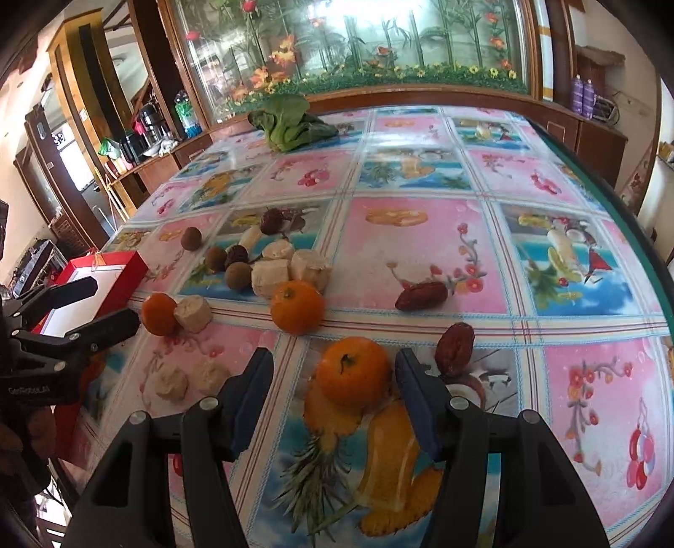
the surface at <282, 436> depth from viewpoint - 11.5cm
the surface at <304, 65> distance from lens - 91.7cm
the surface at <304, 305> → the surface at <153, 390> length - 13.3cm
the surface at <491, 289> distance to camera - 14.7cm
